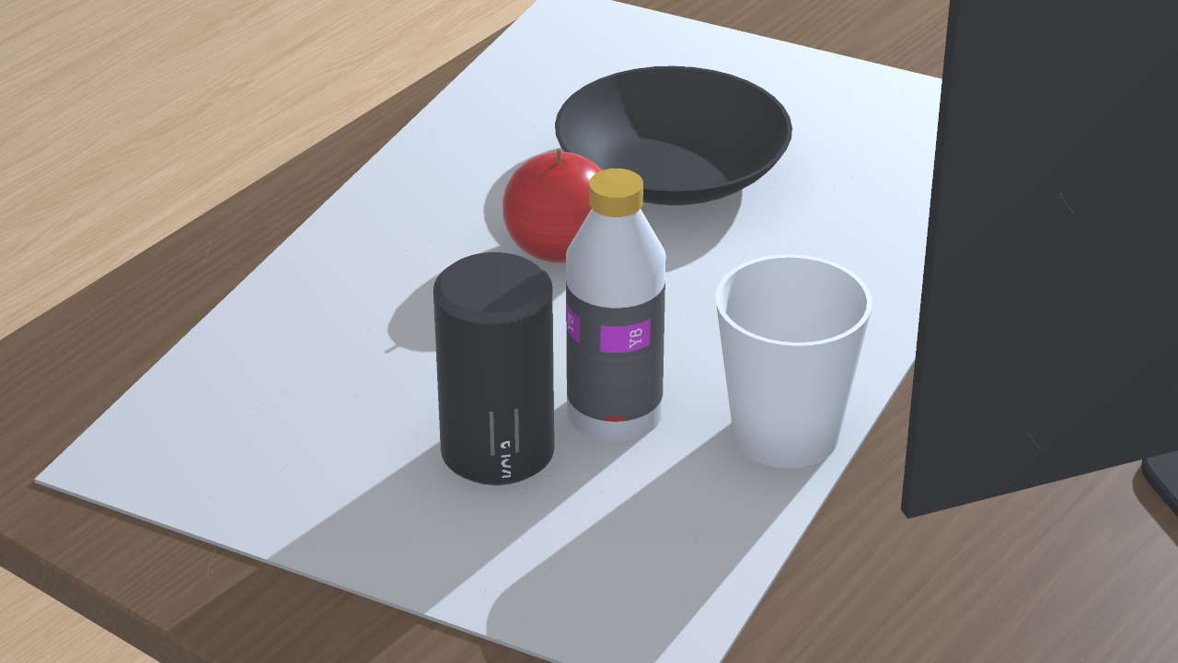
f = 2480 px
distance camera the cup seen at [786, 378]
I need it in m. 1.38
Can you tell how far the bottle seen at [615, 314] is from the camera in m? 1.40
Give me the depth of the bowl seen at [677, 131]. I need it in m. 1.72
hey which is further back, the can seen at [495, 367] or the spot at [535, 261] spot at [535, 261]
